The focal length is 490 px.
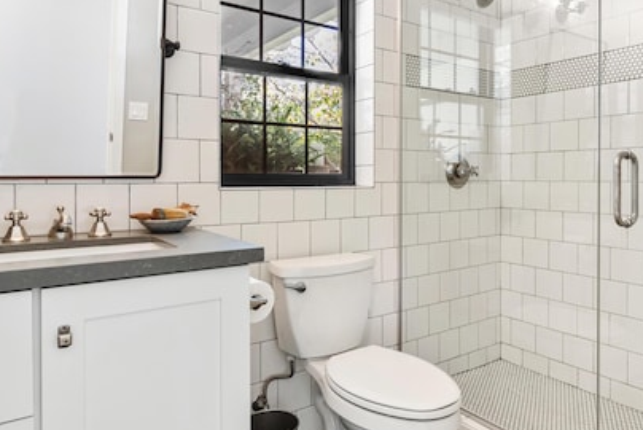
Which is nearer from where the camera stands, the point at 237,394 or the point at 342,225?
the point at 237,394

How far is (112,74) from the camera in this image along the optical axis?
5.14 ft

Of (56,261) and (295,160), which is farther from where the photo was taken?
(295,160)

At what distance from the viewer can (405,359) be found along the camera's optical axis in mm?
1726

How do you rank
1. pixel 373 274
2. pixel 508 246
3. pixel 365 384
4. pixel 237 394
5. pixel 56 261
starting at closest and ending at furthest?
pixel 56 261 → pixel 237 394 → pixel 365 384 → pixel 373 274 → pixel 508 246

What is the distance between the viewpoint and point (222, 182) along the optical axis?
1.91 meters

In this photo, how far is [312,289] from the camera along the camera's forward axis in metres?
1.79

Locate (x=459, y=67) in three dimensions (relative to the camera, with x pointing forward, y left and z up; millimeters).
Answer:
(2356, -682, 731)

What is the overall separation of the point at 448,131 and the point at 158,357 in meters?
1.71

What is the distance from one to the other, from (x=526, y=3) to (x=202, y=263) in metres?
2.07

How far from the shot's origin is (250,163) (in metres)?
2.02

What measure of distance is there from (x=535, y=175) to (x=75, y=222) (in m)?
2.04

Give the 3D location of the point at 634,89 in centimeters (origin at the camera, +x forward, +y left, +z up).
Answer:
(203, -135, 54)

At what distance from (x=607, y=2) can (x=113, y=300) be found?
2.29 m

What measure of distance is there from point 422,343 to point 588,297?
0.80 m

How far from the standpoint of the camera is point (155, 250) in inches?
50.7

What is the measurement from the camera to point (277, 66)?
80.2 inches

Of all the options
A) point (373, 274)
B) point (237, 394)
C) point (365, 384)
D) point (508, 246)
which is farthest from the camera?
point (508, 246)

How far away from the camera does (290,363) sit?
6.33 feet

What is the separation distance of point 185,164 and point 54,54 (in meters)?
0.51

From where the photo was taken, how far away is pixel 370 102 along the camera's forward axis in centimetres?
219

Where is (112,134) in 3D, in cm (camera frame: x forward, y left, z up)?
(158, 66, 26)

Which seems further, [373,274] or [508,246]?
[508,246]
